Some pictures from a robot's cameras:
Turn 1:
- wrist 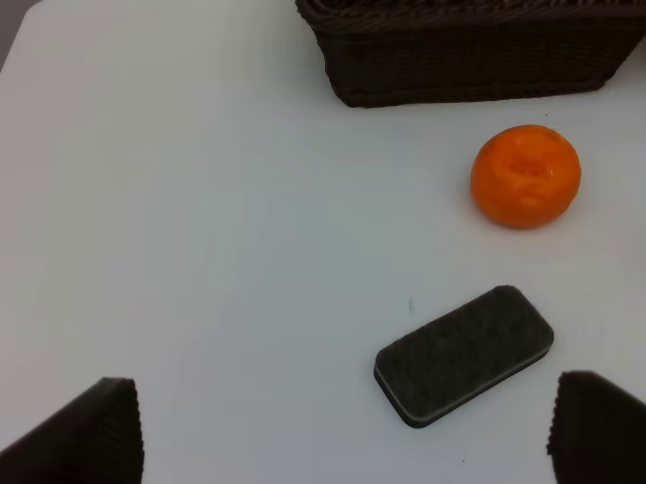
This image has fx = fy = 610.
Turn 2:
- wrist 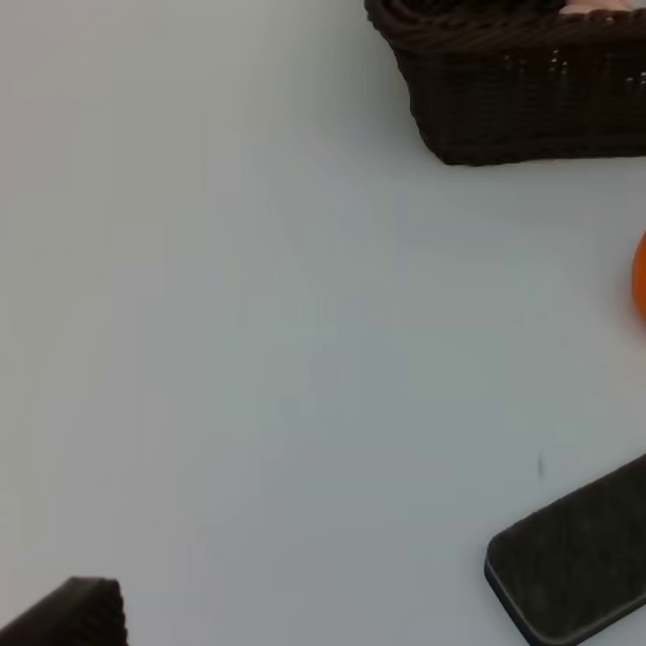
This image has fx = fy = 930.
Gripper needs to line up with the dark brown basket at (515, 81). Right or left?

Right

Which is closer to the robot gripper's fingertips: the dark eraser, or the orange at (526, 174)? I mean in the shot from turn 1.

The dark eraser

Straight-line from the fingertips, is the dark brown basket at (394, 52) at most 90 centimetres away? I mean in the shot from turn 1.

Yes

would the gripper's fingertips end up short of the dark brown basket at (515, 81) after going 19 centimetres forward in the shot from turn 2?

Yes

